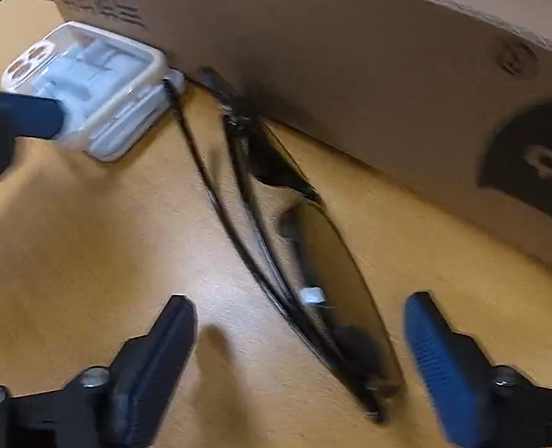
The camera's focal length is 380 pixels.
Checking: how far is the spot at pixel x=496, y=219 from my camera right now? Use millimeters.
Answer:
120mm
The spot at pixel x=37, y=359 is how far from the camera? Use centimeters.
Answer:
13.2cm
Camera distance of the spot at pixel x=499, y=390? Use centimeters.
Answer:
6.7cm
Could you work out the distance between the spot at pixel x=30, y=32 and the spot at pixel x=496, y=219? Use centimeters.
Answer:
40.8cm
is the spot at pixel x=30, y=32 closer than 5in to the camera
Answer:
Nope
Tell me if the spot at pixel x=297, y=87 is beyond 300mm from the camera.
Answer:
Nope
